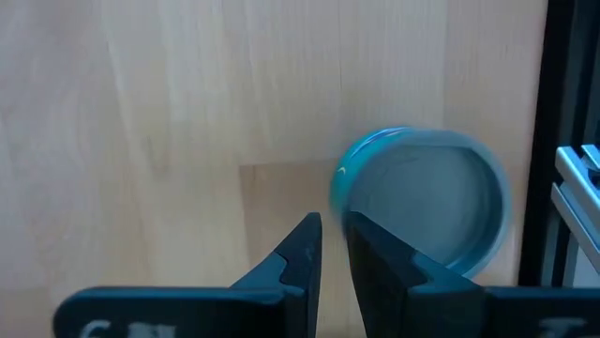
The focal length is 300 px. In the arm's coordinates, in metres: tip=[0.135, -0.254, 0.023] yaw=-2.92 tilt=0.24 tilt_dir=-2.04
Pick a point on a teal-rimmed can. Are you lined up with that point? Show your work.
Teal-rimmed can: at (423, 203)
Going straight down, the gripper lands at: (313, 201)
Gap right in the image: about 0.048 m
Gap up in the image: about 0.000 m
Image right, in the arm's axes = (cos(yaw), sin(yaw)) = (cos(-2.92), sin(-2.92)) = (-0.976, -0.220)
Image up, in the arm's axes = (-sin(yaw), cos(yaw)) = (0.220, -0.976)
Move = gap right * image right + gap up * image up = 0.048 * (-0.976, -0.220) + 0.000 * (0.220, -0.976) = (-0.047, -0.011) m
Target = tip + move = (0.135, -0.254) + (-0.047, -0.011) = (0.088, -0.265) m
Length of the move = sqrt((-0.047)^2 + (-0.011)^2) = 0.048 m
Lined up (within 0.02 m)? 0.048 >= 0.02, so no
